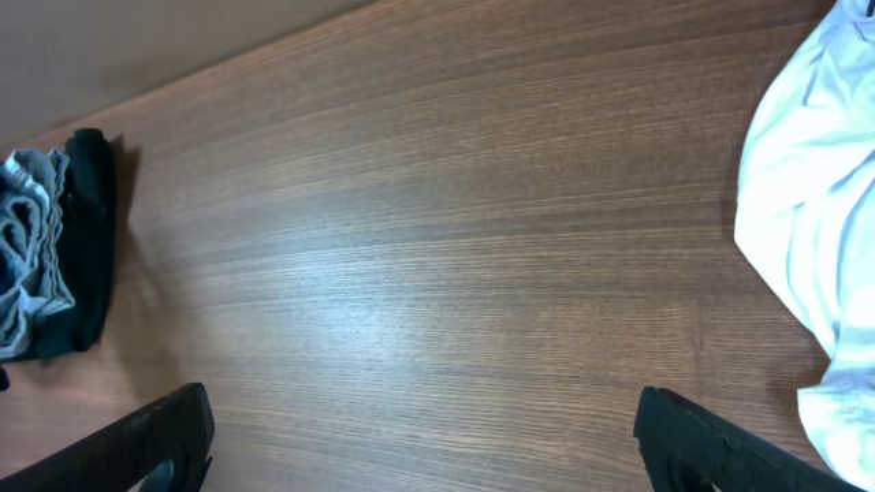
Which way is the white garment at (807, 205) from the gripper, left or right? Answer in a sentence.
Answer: For alignment with the white garment at (807, 205), the direction of travel is right.
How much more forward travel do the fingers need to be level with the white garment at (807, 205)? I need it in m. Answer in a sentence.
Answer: In the pointing direction, the distance still to close between the jaws and the white garment at (807, 205) is 0.16 meters.
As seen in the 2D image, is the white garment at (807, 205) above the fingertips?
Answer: Yes.
